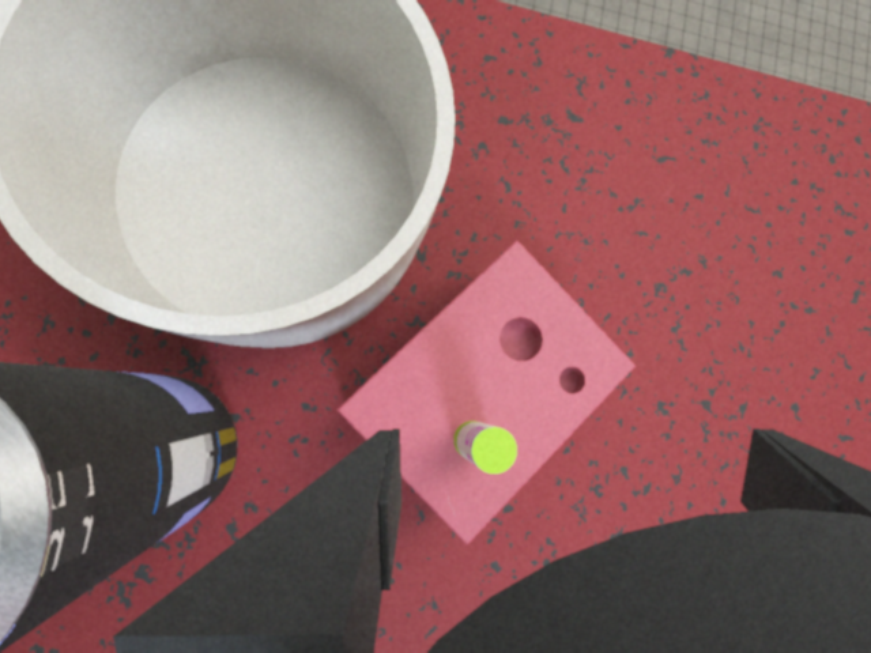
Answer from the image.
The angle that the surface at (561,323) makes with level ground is 0°.
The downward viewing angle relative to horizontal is 81°.
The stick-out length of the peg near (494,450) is 33 millimeters.
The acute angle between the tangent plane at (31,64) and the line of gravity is 0°.
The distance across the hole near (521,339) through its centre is 14 millimeters.
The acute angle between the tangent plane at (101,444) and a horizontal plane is 90°.
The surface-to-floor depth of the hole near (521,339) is 9 millimeters.
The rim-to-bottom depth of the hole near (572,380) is 7 millimeters.
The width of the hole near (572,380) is 9 millimeters.
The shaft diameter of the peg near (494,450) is 11 millimeters.
